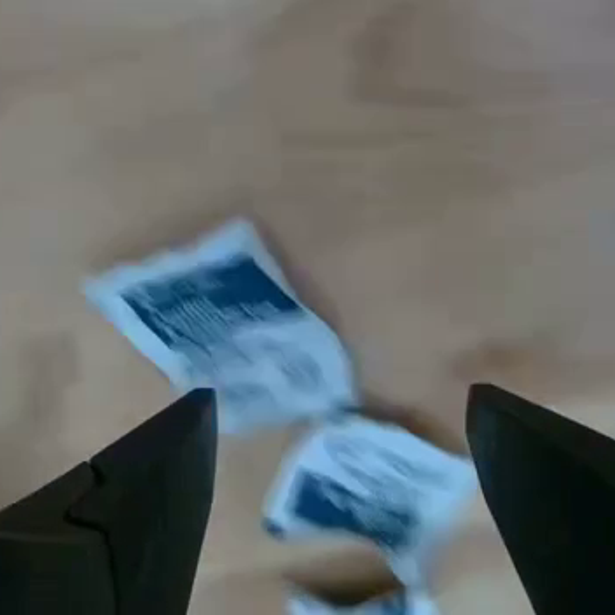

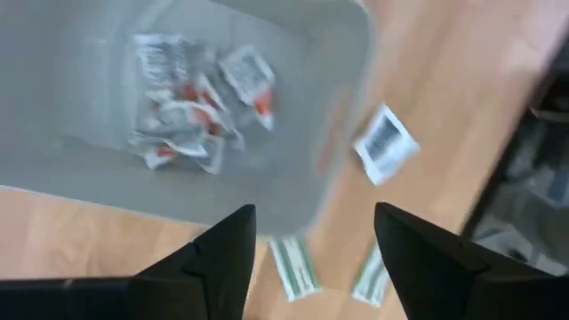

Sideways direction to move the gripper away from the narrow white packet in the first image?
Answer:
right
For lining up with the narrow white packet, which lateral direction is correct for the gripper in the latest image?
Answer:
right
